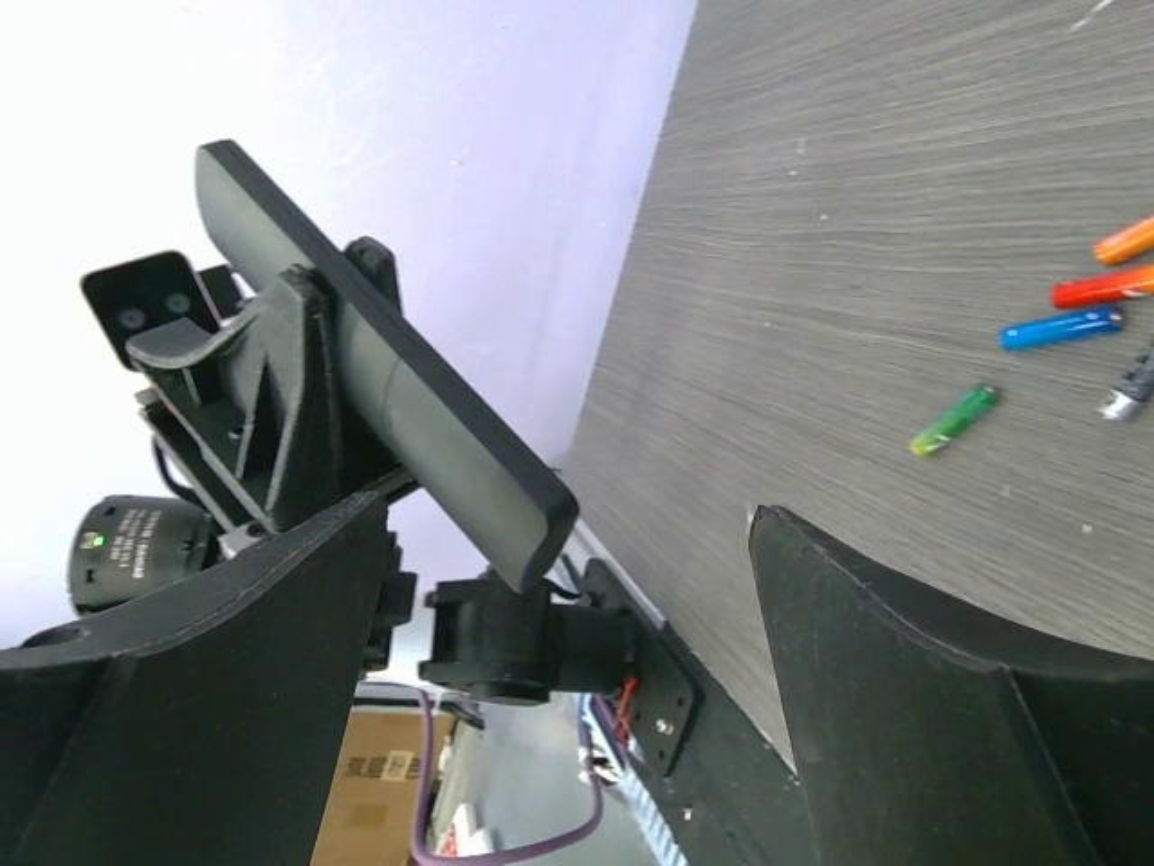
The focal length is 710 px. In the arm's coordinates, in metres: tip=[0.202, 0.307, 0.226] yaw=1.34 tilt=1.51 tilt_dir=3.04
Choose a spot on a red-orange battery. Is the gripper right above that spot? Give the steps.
Red-orange battery: pixel (1111, 287)
Going straight down, the gripper lands at: (566, 517)
Offset right in the image ≈ 0.035 m
Offset up in the image ≈ 0.114 m
Image right, in the arm's axes = (cos(yaw), sin(yaw)) = (cos(1.34), sin(1.34)) = (0.229, 0.973)
Image up, in the arm's axes = (-sin(yaw), cos(yaw)) = (-0.973, 0.229)
Move = offset right · image right + offset up · image up = 0.035 · (0.229, 0.973) + 0.114 · (-0.973, 0.229) = (-0.103, 0.060) m
Goal = tip + move = (0.202, 0.307) + (-0.103, 0.060) = (0.099, 0.367) m
Length of the move = √((-0.103)² + 0.060²) = 0.119 m
Lined up (within 0.02 m)? 0.119 ≥ 0.02, so no
